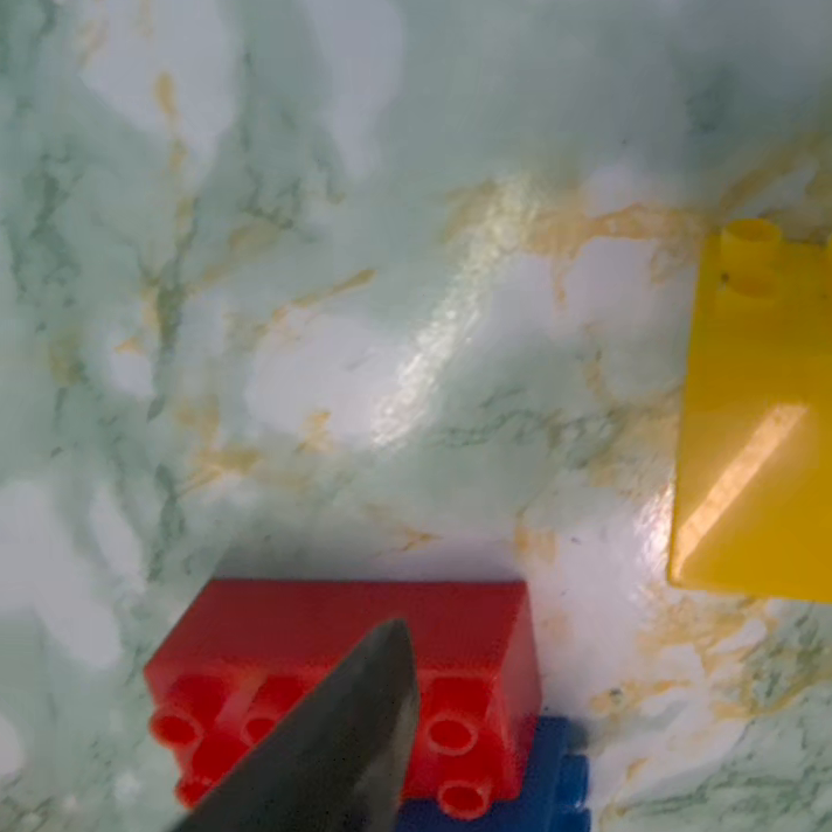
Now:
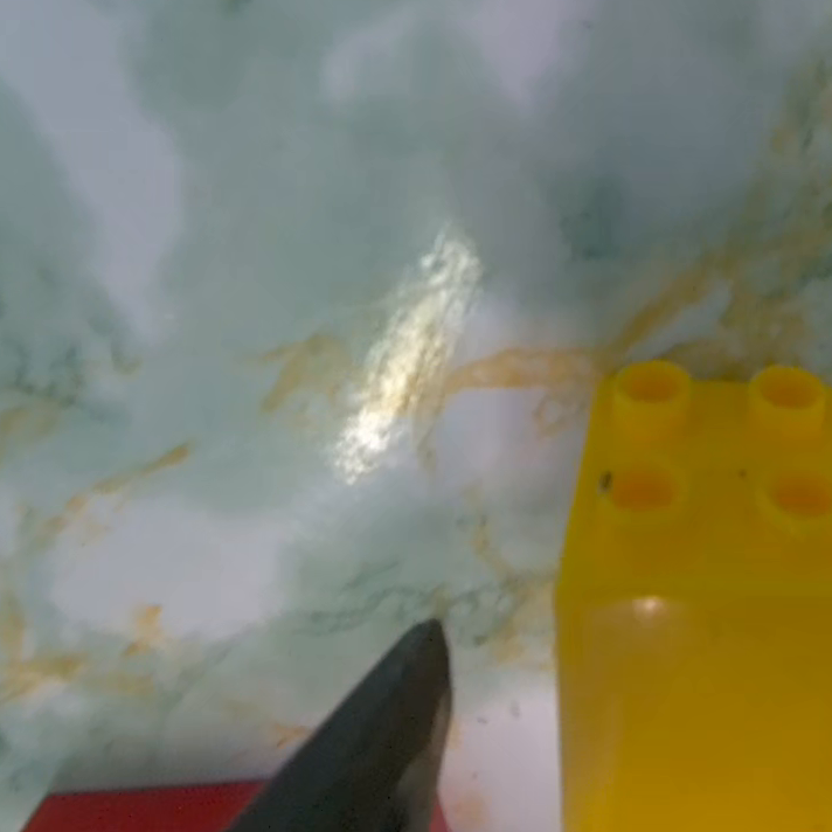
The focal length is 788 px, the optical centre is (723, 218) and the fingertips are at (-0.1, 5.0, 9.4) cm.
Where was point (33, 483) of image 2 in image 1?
[247, 293]
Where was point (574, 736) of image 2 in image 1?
[684, 482]
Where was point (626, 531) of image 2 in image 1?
[741, 310]
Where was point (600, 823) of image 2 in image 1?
[701, 558]
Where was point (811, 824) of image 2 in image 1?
out of view
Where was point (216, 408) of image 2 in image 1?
[400, 239]
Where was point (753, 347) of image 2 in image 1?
[829, 217]
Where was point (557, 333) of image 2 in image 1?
[675, 194]
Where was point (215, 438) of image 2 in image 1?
[395, 265]
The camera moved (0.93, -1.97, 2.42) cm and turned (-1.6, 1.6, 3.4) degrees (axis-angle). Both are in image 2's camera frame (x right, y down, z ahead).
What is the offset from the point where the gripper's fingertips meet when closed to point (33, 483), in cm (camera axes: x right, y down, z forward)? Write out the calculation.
In image 1: (247, 293)
Lens distortion: small
Without the rotation = (247, 293) rotated by (1.6, -1.6, -3.4) degrees = (223, 301)
Disparity in x = 223 − 33 = 190 px
Pixels from centre = 223 − 723 = -500 px
Depth = (focal length × move right − pixels from centre × move ahead) ÷ disparity = (788 × 0.93 − (-500) × 2.42) ÷ 190 = (732.84 − (-1210)) ÷ 190 = 1942.84 ÷ 190 = 10.2 cm
Right of the camera ≈ -9.0 cm
Down from the camera ≈ 3.2 cm
Offset = (right, down, depth) − fingertips = (-9.0, 3.2, 10.2) − (-0.1, 5.0, 9.4) = (-8.9, -1.8, 0.8) cm
Between the fingers? no
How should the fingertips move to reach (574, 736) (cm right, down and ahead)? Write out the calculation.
In image 1: (684, 482)
Lens distortion: small
Without the rotation = (684, 482) rotated by (1.6, -1.6, -3.4) degrees = (677, 461)
Disparity in y = 461 − 736 = -275 px
Pixels from centre = 461 − 218 = 243 px
Depth = (focal length × move down − pixels from centre × move ahead) ÷ disparity = (788 × (-1.97) − 243 × 2.42) ÷ (-275) = (-1552.36 − 588.06) ÷ (-275) = -2140.42 ÷ (-275) = 7.8 cm
Right of the camera ≈ -1.5 cm
Down from the camera ≈ 4.8 cm
Offset = (right, down, depth) − fingertips = (-1.5, 4.8, 7.8) − (-0.1, 5.0, 9.4) = (-1.4, -0.2, -1.6) cm
Between the fingers? yes
